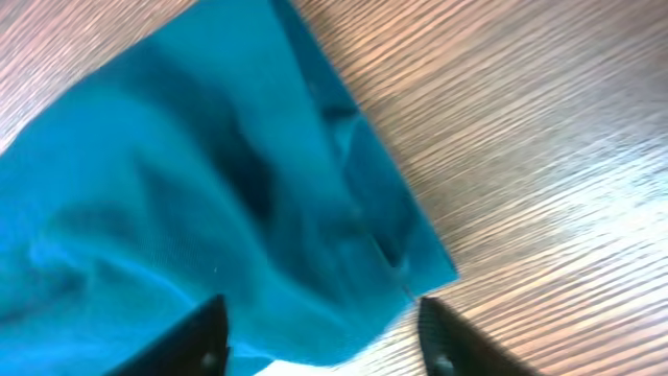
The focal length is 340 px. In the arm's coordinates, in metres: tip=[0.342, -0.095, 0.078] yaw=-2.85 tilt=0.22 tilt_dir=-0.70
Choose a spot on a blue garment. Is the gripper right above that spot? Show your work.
Blue garment: at (200, 179)
Spot straight below the gripper: (345, 241)
Offset right in the picture ≈ -0.065 m
Offset up in the picture ≈ 0.024 m
Picture right, in the arm's axes = (cos(yaw), sin(yaw)) = (cos(-2.85), sin(-2.85)) = (-0.958, -0.287)
Picture up, in the arm's axes = (-sin(yaw), cos(yaw)) = (0.287, -0.958)
Move = offset right × picture right + offset up × picture up = -0.065 × (-0.958, -0.287) + 0.024 × (0.287, -0.958) = (0.069, -0.004) m
Goal = tip + move = (0.342, -0.095) + (0.069, -0.004) = (0.411, -0.099) m
Length of the move = √(0.069² + (-0.004)²) = 0.069 m
Lined up (within 0.02 m)? 0.069 ≥ 0.02, so no
